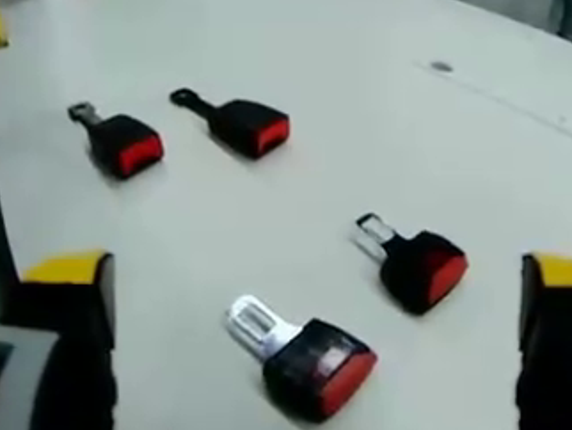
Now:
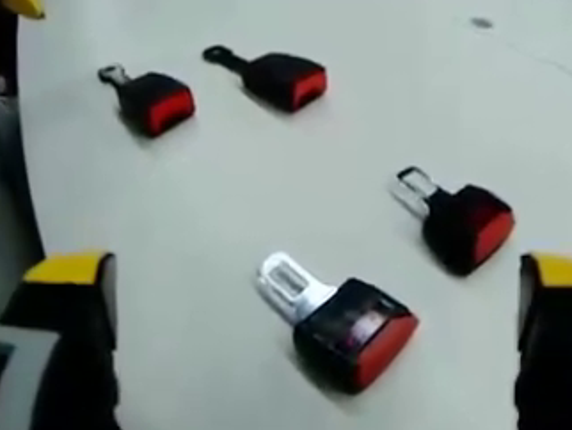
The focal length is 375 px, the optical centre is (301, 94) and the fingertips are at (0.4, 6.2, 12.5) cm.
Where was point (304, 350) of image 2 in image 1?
[272, 384]
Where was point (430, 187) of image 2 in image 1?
[387, 233]
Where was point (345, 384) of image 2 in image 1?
[311, 414]
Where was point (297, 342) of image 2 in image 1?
[266, 376]
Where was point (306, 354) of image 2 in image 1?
[274, 387]
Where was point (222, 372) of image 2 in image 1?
[198, 404]
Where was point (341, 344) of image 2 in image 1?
[307, 377]
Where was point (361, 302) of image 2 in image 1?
[324, 340]
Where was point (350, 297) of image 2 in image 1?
[314, 335]
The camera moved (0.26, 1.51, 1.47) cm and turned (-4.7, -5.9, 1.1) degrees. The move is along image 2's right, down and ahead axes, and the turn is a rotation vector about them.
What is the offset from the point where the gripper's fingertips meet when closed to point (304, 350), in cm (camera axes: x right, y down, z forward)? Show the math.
In image 1: (272, 384)
Lens distortion: too large to triangulate
Estimated depth: about 14.7 cm
Right of the camera: about 0.1 cm
Down from the camera: about 12.1 cm
From the fingertips = (right, down, depth) - fingertips = (0.1, 12.1, 14.7) - (0.4, 6.2, 12.5) = (-0.3, 5.9, 2.2) cm
Between the fingers? no
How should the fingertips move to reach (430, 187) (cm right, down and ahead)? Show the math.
In image 1: (387, 233)
Lens distortion: too large to triangulate
Estimated depth: about 24.0 cm
Right of the camera: about 8.8 cm
Down from the camera: about 6.4 cm
From the fingertips = (right, down, depth) - fingertips = (8.8, 6.4, 24.0) - (0.4, 6.2, 12.5) = (8.4, 0.2, 11.5) cm
Between the fingers? no
